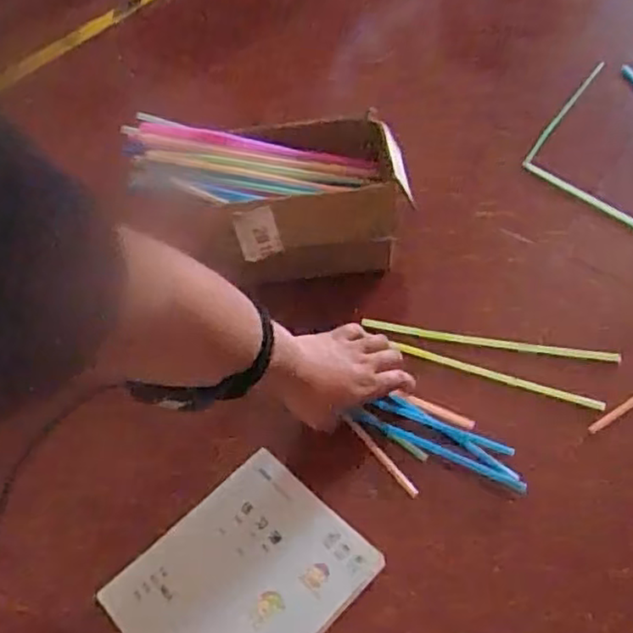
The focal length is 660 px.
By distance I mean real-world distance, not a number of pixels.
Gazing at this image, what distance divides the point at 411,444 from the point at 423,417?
2.9cm

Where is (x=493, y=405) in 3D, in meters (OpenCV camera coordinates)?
(0.168, 0.084, 0.627)

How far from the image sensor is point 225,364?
0.413m

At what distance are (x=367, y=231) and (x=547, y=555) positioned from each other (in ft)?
1.107

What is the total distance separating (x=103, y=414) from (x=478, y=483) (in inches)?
13.53

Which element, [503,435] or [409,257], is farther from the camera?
[409,257]

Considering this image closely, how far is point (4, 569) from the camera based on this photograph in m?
0.543

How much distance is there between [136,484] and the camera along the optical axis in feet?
1.940

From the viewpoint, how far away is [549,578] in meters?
0.536

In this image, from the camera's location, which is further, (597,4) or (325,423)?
(597,4)

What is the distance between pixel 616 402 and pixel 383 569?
27.4 cm

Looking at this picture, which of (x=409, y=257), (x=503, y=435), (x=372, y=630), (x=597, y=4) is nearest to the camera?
(x=372, y=630)

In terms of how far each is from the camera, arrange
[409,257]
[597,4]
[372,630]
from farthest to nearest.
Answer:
1. [597,4]
2. [409,257]
3. [372,630]

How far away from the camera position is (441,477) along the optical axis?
0.593 meters

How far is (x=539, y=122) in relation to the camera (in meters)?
0.889

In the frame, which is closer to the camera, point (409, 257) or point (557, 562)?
point (557, 562)

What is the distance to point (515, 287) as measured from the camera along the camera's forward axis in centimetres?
72.9

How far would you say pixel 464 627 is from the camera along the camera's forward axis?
0.518 meters

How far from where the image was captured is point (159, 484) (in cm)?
59.4

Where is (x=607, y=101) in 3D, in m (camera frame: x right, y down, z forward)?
(0.396, -0.293, 0.900)

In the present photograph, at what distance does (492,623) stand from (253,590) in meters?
0.192

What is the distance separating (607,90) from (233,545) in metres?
0.778

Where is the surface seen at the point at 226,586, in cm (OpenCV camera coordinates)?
(-7.4, 22.4, 54.6)
